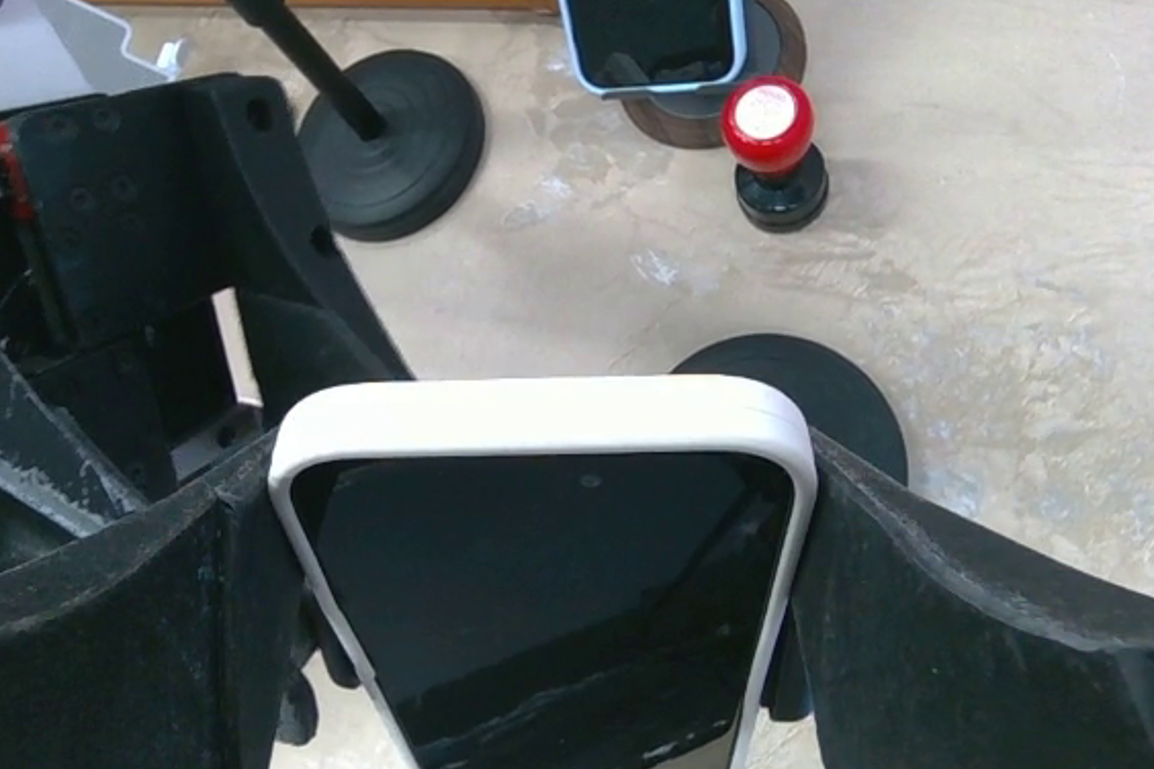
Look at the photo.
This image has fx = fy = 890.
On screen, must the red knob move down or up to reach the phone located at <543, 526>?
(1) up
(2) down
2
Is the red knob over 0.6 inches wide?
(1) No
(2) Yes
2
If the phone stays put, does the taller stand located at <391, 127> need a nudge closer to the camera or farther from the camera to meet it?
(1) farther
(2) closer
2
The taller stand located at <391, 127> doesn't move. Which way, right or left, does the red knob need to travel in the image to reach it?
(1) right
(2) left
2
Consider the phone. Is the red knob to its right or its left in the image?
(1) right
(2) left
1
